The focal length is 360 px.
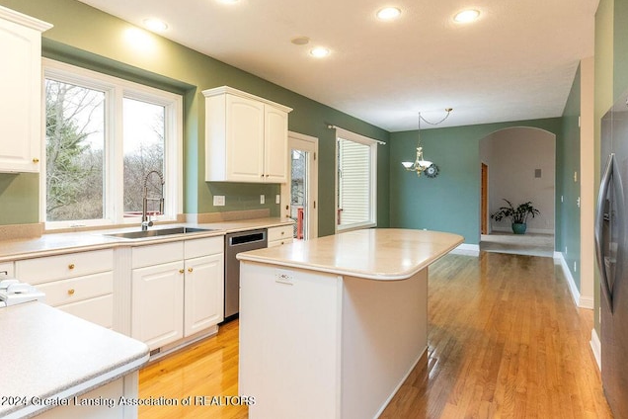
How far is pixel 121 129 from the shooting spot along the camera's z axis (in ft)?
10.1

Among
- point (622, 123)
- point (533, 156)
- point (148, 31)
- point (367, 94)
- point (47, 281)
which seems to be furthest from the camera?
point (533, 156)

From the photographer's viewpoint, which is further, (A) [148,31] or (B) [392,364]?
(A) [148,31]

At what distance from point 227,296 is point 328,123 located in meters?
3.38

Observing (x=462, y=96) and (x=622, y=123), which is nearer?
(x=622, y=123)

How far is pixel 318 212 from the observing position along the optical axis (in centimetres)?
541

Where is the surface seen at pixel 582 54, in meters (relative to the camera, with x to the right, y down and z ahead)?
(2.59, -1.49, 3.51)

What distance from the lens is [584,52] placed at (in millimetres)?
3466

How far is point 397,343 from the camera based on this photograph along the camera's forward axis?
7.14 feet

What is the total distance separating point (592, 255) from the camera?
3458 millimetres

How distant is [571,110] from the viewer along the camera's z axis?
15.5ft

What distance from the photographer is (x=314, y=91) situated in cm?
482

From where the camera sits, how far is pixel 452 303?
3.90 meters

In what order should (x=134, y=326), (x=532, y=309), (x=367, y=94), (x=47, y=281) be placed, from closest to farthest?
(x=47, y=281), (x=134, y=326), (x=532, y=309), (x=367, y=94)

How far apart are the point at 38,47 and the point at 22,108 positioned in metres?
0.38

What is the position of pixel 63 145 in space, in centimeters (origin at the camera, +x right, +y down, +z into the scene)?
(-189, -48, 276)

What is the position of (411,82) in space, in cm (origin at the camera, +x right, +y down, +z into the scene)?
(118, -154, 441)

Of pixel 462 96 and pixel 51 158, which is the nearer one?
pixel 51 158

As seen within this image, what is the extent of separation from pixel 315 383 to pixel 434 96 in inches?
175

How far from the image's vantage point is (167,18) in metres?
2.81

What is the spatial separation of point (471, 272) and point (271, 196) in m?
3.22

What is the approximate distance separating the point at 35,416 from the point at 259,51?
3.40 m

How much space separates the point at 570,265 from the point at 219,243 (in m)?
4.59
